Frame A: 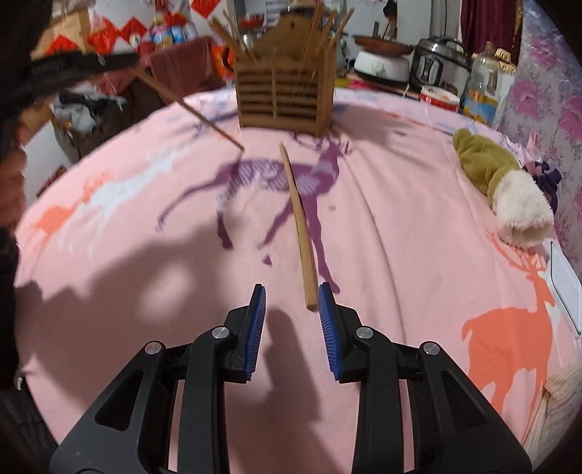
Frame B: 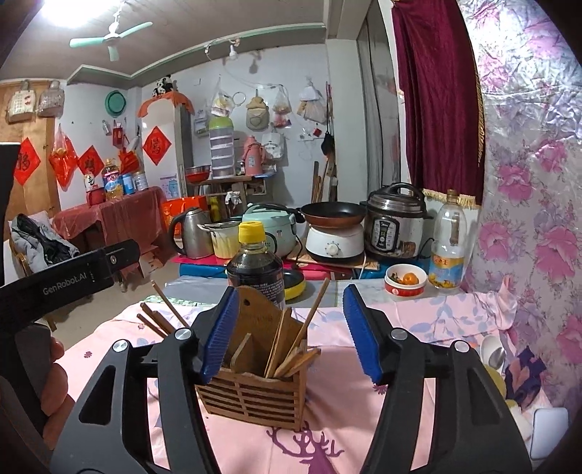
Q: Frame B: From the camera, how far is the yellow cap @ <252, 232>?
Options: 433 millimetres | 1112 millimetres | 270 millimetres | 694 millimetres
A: 270 millimetres
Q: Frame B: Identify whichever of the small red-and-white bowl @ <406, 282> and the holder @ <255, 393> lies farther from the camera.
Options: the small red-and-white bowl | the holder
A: the small red-and-white bowl
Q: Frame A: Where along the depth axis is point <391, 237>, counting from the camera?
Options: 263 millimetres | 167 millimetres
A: 167 millimetres
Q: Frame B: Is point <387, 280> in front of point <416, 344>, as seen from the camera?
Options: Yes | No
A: No
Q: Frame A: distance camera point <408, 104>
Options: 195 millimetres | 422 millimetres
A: 422 millimetres
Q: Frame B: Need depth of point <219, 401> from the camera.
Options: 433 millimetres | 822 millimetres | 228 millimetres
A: 228 millimetres
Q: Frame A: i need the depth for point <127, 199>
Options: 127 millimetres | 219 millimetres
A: 219 millimetres
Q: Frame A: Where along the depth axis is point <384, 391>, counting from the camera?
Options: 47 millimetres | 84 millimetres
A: 47 millimetres
